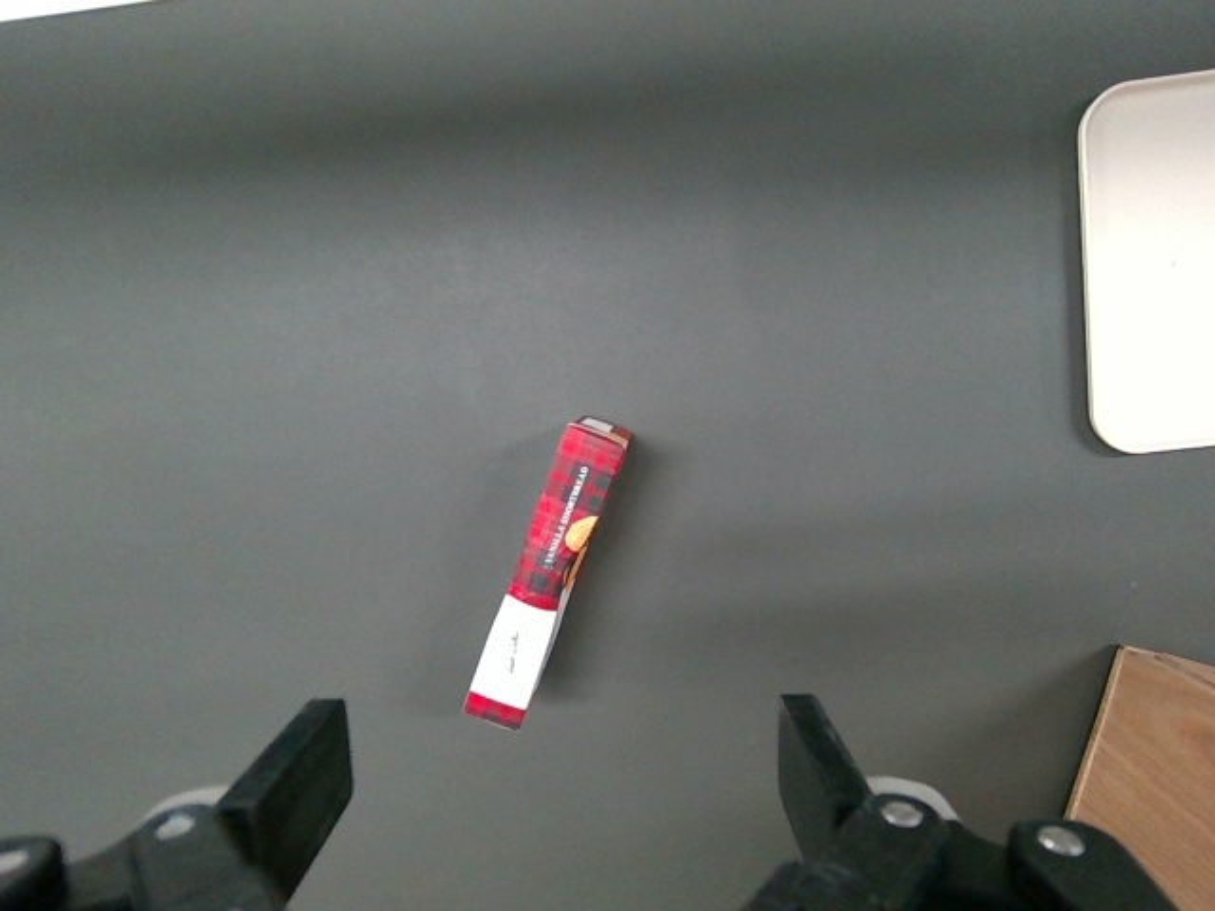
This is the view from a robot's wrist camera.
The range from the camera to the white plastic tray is 20.6 inches.
